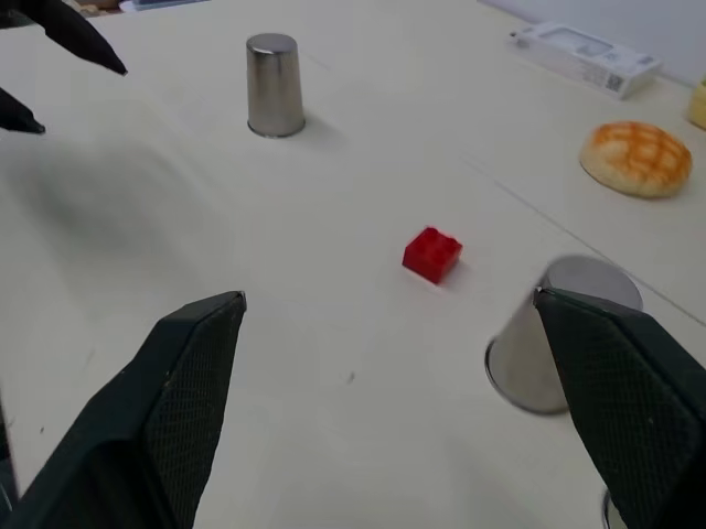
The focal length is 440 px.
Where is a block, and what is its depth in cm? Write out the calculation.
Location: (432, 254)
Endpoints: (411, 242), (452, 266)
Size in pixels = sqrt((452 - 411)^2 + (266 - 242)^2) = 48 px
Real size ≈ 3.3 cm
Distance = focal length * real size / size in pixels = 440 * 3.3 / 48 = 30.2 cm
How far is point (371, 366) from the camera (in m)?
0.26
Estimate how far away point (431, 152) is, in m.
0.42
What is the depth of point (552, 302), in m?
0.10
